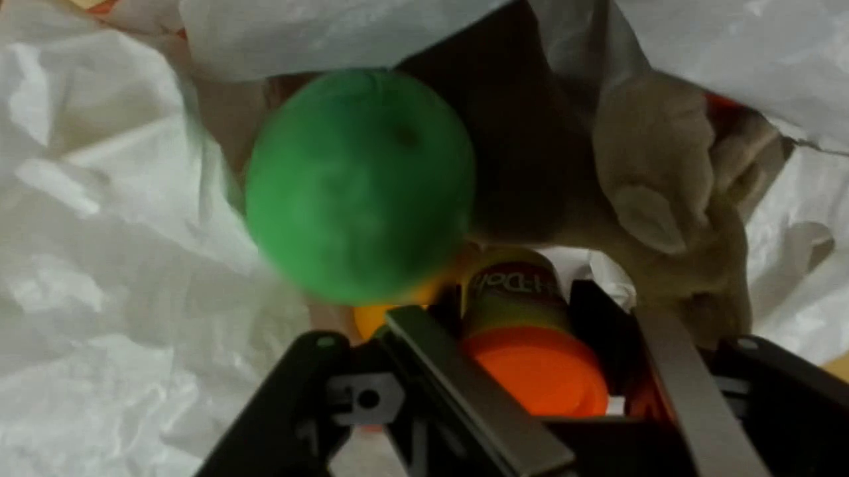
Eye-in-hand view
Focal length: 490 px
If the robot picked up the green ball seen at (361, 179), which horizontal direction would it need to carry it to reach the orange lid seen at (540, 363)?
Right.

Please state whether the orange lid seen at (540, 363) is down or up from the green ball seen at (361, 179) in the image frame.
Down.

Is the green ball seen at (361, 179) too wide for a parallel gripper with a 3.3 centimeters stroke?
Yes.

